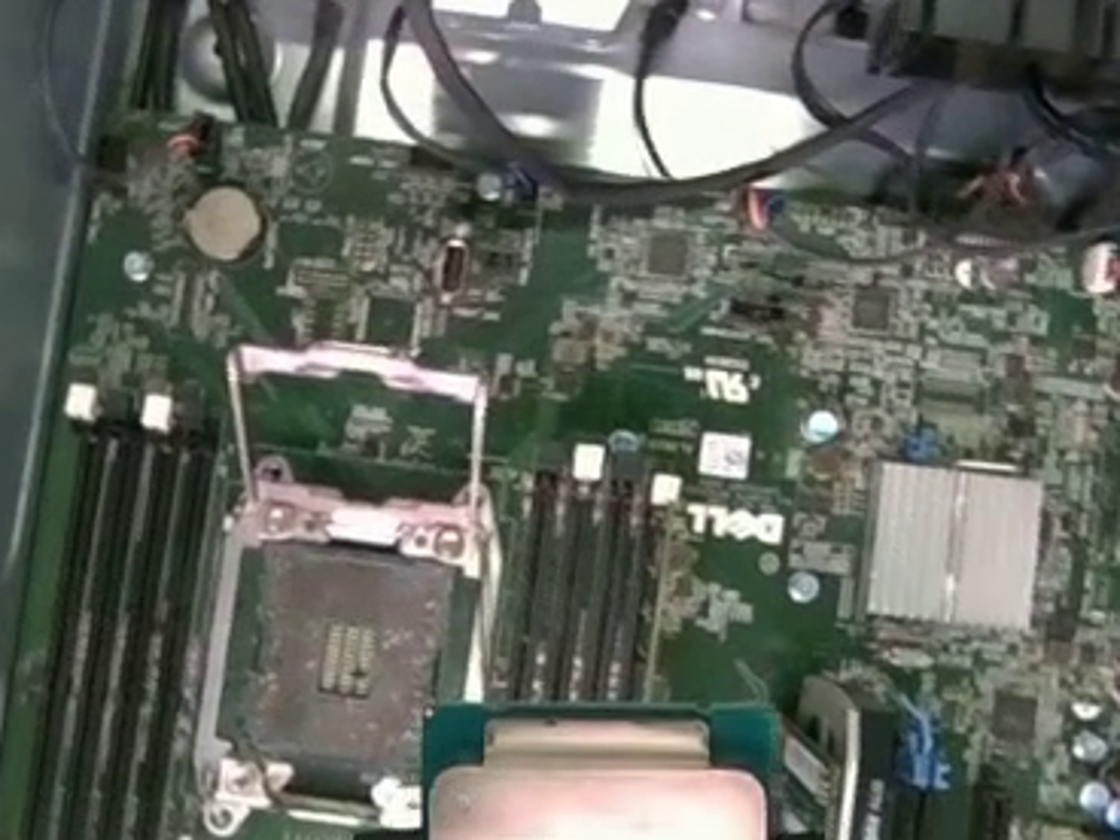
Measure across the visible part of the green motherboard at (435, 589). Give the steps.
True size ≈ 29.8 cm
Endpoints: (34, 545), (1117, 666)
Size in the image = sqrt((1117 - 34)^2 + (666 - 545)^2) = 1090 px
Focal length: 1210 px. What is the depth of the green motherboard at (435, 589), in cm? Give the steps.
Distance = focal length * true size / size in the image = 1210 * 29.8 / 1090 = 33.1 cm
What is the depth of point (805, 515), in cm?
33.1
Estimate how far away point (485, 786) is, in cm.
14.8
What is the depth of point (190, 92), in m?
0.358
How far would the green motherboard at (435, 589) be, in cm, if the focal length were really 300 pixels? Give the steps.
Distance = focal length * true size / size in the image = 300 * 29.8 / 1090 = 8.2 cm
